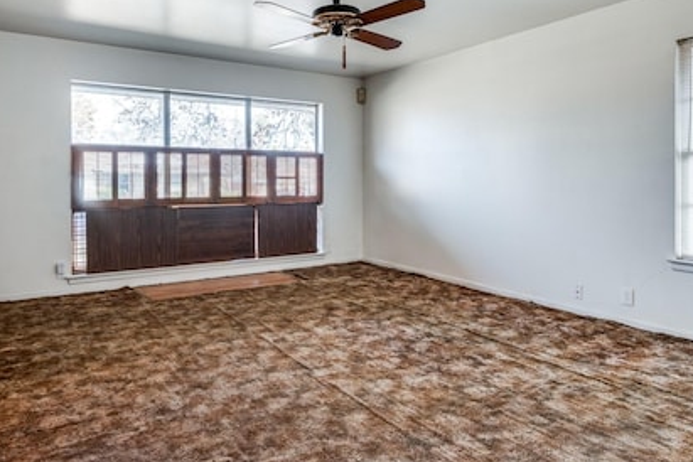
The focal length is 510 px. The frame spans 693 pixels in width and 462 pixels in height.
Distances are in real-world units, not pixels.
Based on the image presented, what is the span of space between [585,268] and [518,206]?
0.87m

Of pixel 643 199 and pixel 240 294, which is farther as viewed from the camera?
pixel 240 294

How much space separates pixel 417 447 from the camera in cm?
238

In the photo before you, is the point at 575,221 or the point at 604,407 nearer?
the point at 604,407

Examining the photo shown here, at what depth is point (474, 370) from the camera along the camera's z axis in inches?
131

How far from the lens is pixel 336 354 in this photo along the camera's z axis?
11.7 ft

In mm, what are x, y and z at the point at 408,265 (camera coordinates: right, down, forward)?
(776, 413, 6541)

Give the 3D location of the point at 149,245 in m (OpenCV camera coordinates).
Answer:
(-2.18, 0.14, 5.64)

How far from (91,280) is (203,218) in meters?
1.33

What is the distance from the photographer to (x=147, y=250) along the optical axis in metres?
5.63

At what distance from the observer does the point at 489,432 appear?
2.52 metres

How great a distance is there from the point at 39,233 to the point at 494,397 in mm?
4542

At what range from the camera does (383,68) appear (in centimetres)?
640

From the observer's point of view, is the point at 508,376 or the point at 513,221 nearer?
the point at 508,376

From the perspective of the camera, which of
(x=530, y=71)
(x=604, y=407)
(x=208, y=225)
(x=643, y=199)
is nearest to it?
(x=604, y=407)

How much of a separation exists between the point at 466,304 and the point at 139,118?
3.96 meters

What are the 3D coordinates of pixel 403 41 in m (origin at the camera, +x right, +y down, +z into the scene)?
(0.57, -1.93, 5.05)

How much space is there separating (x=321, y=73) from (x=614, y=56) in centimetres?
360

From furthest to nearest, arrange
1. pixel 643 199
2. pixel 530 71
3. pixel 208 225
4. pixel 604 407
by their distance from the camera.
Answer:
pixel 208 225, pixel 530 71, pixel 643 199, pixel 604 407

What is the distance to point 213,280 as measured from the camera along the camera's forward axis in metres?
5.92

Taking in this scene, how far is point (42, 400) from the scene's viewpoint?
281 cm

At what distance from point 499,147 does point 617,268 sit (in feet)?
5.28

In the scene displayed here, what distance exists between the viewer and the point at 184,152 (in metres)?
5.78
